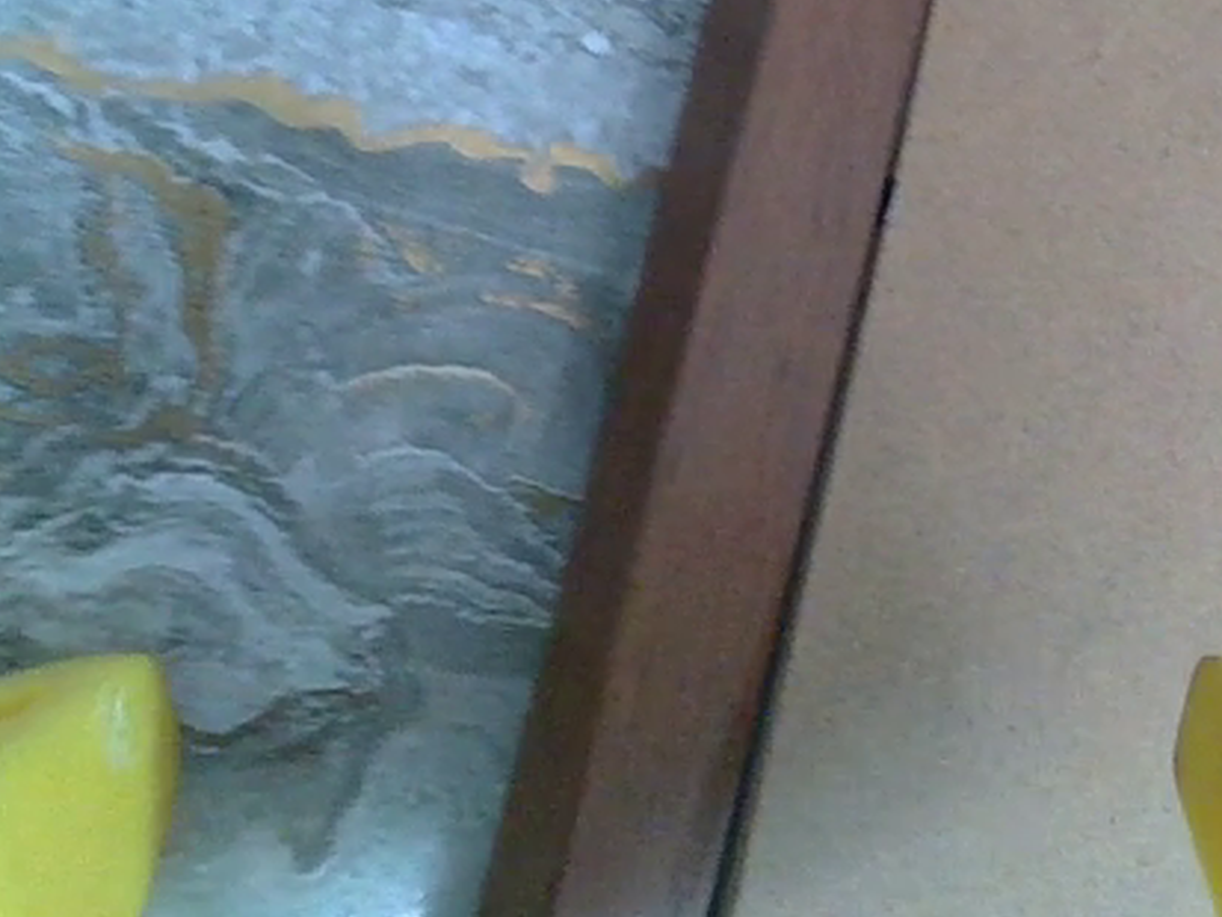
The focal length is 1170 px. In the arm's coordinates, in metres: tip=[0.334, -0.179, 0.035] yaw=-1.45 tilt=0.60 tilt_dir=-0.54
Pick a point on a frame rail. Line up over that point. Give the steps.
Frame rail: pixel (767, 344)
Going straight down, the gripper lands at: (642, 694)
Gap right in the image ~ 0.012 m
Gap up in the image ~ 0.030 m
Image right, in the arm's axes = (cos(yaw), sin(yaw)) = (cos(-1.45), sin(-1.45)) = (0.121, -0.993)
Image up, in the arm's axes = (-sin(yaw), cos(yaw)) = (0.993, 0.121)
Move = gap right * image right + gap up * image up = 0.012 * (0.121, -0.993) + 0.030 * (0.993, 0.121) = (0.031, -0.008) m
Target = tip + move = (0.334, -0.179) + (0.031, -0.008) = (0.365, -0.187) m
Distance to move = sqrt(0.031**2 + (-0.008)**2) = 0.032 m
Already lined up (within 0.02 m)? 0.032 >= 0.02, so no
